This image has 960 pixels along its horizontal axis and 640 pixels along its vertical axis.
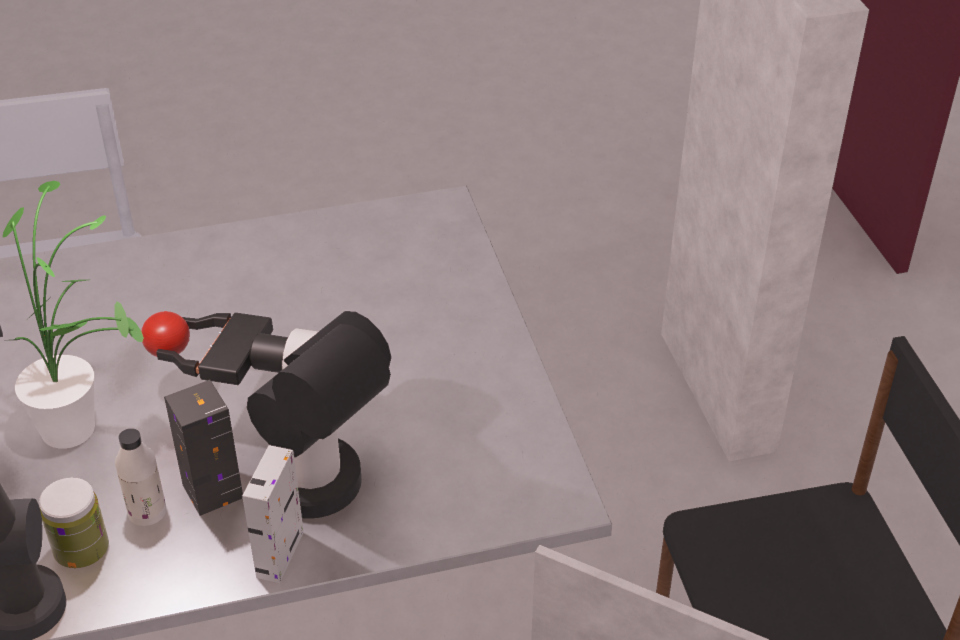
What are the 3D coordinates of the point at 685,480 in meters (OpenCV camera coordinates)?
(0.492, 0.384, 3.373)

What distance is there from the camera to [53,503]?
193.0cm

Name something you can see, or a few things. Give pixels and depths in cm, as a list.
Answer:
- jar (73, 523): 192.5 cm

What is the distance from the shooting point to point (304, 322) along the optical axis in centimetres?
237.5

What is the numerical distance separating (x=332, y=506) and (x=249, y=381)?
32.2cm

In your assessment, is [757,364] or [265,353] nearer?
[265,353]

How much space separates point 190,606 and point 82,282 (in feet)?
2.456

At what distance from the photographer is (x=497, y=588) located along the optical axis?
123.40 inches

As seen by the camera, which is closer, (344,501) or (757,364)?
(344,501)

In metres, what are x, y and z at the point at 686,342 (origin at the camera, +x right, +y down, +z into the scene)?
(0.523, 0.057, 3.566)

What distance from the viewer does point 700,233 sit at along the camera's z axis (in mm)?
3336

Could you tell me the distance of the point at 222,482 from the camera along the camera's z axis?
2041 mm

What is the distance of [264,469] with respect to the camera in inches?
74.53

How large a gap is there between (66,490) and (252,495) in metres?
0.285

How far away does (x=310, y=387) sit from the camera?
184.0 cm

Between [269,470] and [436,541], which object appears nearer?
[269,470]

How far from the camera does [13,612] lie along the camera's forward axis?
1885 mm

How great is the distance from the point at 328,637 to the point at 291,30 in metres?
2.566
